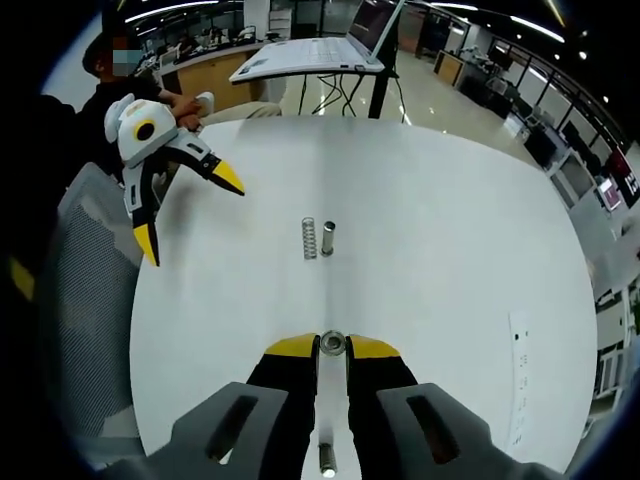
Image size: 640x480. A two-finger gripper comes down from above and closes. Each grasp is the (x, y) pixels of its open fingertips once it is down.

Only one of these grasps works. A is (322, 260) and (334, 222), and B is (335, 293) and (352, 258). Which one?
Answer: A

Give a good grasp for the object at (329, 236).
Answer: [[318, 256], [336, 226]]

